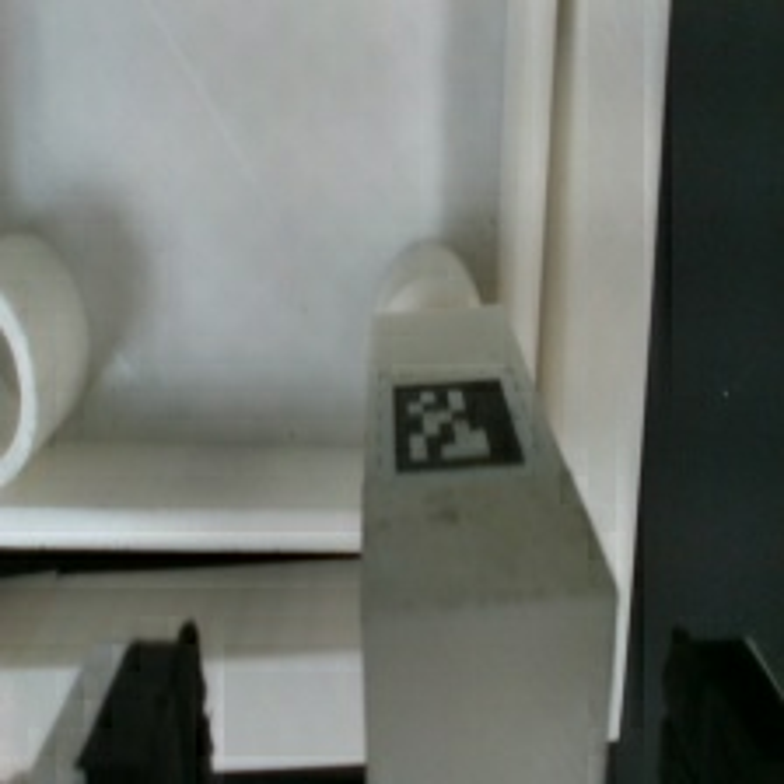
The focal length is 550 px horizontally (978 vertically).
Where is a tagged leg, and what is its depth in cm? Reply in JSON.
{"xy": [474, 526], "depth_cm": 7.6}
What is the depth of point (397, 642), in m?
0.067
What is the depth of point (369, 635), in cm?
6.6
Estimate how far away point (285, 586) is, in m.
0.168
